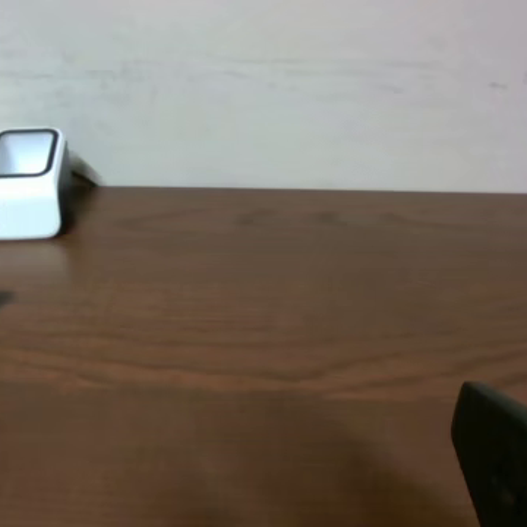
Query: Should a rope on the white barcode scanner be pulled leftwards to centre it in the frame?
Result: no
Query: To set a sponge in the same half of the image as the white barcode scanner, should the robot put it in the right or left half?
Result: left
